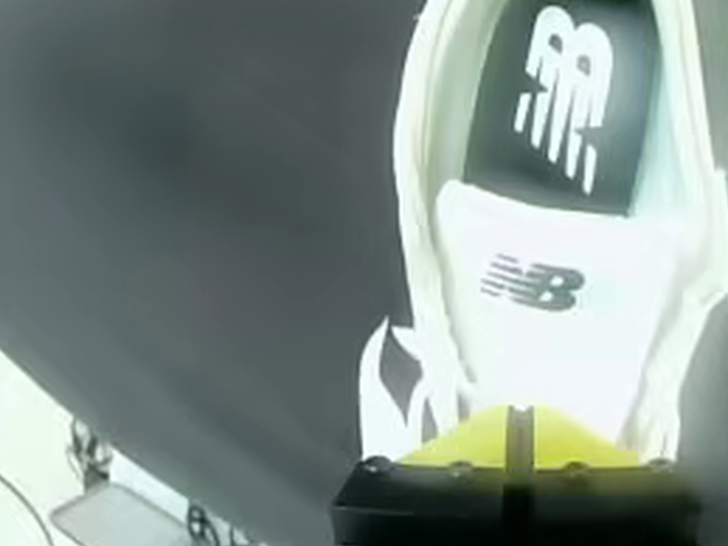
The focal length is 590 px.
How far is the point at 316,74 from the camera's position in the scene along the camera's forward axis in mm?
243

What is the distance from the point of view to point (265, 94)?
9.82 inches

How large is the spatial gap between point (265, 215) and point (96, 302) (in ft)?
0.343

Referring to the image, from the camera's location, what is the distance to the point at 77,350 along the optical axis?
28.1 centimetres

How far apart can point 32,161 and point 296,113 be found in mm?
162

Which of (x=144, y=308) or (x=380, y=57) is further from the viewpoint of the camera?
(x=144, y=308)

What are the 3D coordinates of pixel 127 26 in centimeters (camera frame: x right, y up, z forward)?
(-12.7, 11.6, 26.9)

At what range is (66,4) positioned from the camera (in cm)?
28.1

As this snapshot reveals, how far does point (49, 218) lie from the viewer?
28.4 cm

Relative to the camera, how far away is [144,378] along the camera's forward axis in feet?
0.888

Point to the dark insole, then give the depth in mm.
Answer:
[566,97], 172 mm

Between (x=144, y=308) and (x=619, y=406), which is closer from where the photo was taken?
(x=619, y=406)

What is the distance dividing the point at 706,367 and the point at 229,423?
0.206 metres

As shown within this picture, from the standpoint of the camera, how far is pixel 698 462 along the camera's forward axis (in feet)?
0.692

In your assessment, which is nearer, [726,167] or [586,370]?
[586,370]

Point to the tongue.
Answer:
(555, 280)

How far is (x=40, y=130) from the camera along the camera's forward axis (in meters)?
0.285

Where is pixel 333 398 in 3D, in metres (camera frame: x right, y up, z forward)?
(-0.015, -0.052, 0.247)

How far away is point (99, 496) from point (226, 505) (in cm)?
90.0
